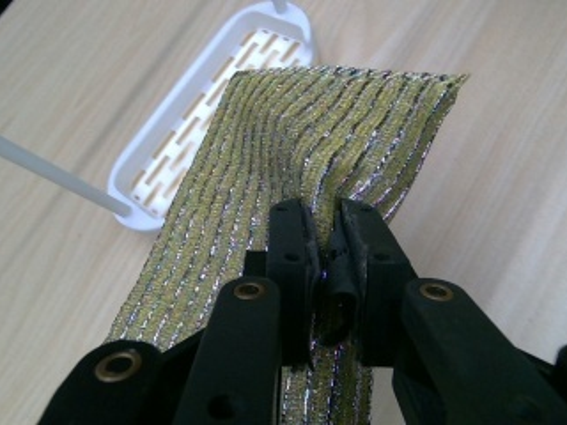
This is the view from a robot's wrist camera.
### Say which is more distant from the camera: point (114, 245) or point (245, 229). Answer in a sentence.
The more distant is point (114, 245).

